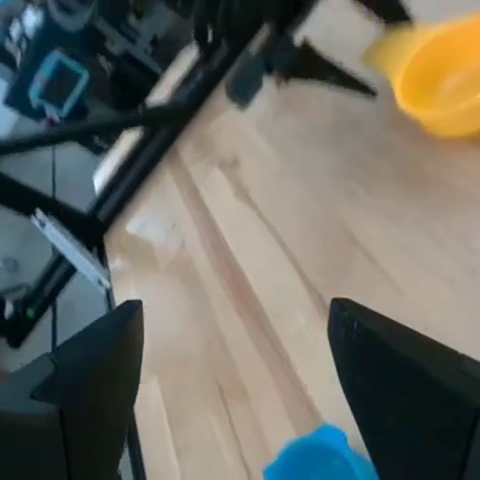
To hold on to the light blue cup at (316, 458) for as long as possible while panning, which way should the camera go, right or left?
Answer: right
Which is safer from a crop that removes the bottom part of the photo, the light blue cup at (316, 458) or the yellow cup at (455, 67)?
Answer: the yellow cup
For a grab at the centre of this view, which way would the grab be too far relative to the light blue cup at (316, 458), right or left?
Answer: left
